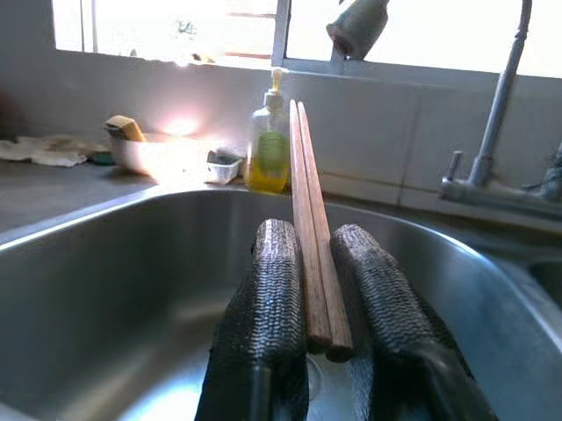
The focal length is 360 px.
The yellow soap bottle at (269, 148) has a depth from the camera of 55.5 cm.
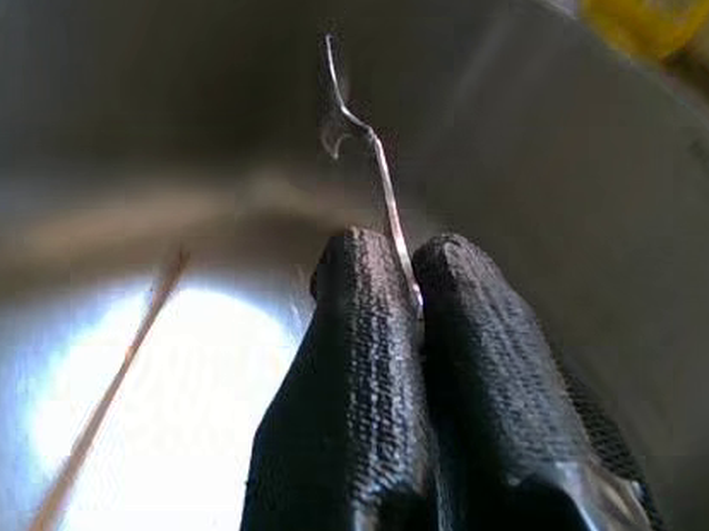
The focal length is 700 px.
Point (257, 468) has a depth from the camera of 6.7 cm.
